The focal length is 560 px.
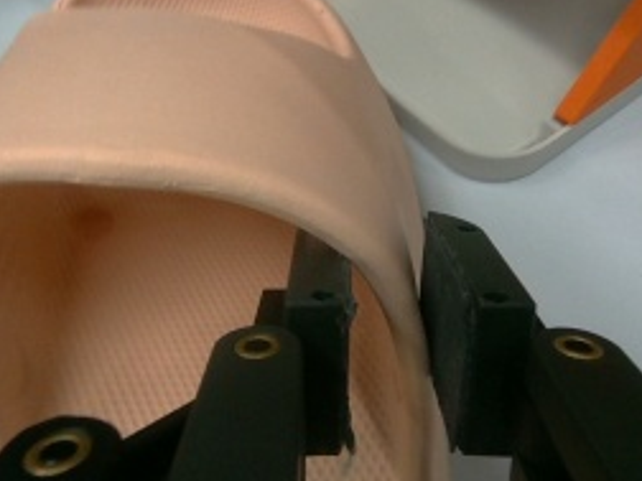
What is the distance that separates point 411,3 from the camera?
225 millimetres

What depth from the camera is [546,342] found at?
71 millimetres

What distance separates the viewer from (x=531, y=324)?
7.3cm

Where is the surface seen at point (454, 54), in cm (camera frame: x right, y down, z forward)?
(5.0, -7.0, 20.6)

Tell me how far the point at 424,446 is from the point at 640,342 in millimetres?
81

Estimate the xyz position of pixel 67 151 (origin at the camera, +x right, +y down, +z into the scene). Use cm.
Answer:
(-3.4, -1.2, 7.5)

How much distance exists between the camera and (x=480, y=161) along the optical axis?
17.2cm

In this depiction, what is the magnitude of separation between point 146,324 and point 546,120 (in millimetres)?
140

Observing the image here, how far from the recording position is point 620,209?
16.6 cm

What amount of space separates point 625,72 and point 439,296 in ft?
0.406

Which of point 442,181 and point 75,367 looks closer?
point 75,367

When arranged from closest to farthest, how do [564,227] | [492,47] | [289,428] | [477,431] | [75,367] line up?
[289,428]
[477,431]
[75,367]
[564,227]
[492,47]

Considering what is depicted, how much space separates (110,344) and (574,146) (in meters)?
0.155

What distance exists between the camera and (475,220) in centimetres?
17.1

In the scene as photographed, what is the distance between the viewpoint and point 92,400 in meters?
0.135

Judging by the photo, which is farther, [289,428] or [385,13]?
[385,13]

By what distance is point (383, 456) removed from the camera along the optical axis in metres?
0.108

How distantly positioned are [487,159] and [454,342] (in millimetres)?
104

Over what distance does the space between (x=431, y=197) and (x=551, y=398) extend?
11.8 cm

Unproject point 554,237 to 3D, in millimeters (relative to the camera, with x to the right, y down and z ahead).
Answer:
(70, -1, 164)

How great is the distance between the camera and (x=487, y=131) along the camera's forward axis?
0.184 meters

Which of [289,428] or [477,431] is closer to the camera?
[289,428]

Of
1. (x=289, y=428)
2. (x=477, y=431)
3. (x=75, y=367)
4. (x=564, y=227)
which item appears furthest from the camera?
(x=564, y=227)
